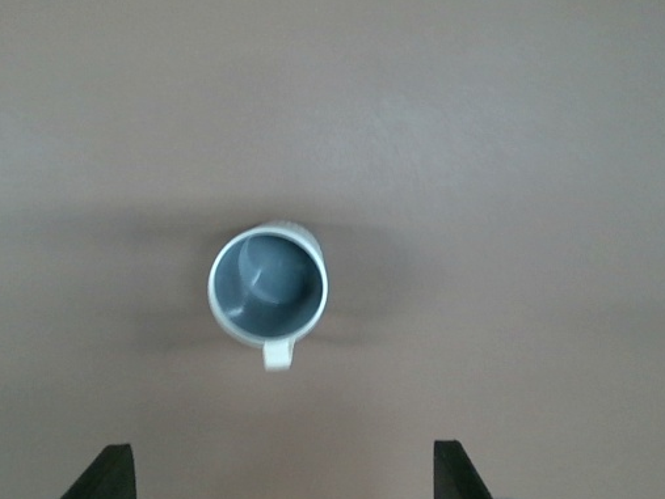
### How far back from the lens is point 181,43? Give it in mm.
410

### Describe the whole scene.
A white mug with a blue-grey inside stands on a plain greyish-brown surface, with its handle pointing toward the bottom of the picture. Soft shadows spread out around it. Two dark gripper fingertips show at the bottom edge.

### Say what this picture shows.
It shows a single white mug seen from above on a plain surface, with the tips of a dark gripper at the bottom edge.

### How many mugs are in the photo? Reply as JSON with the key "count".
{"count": 1}

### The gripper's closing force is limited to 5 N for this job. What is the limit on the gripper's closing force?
The closing force is limited to 5 N.

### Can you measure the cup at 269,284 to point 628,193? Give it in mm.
311

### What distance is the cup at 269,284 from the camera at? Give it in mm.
434

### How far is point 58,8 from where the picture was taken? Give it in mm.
406

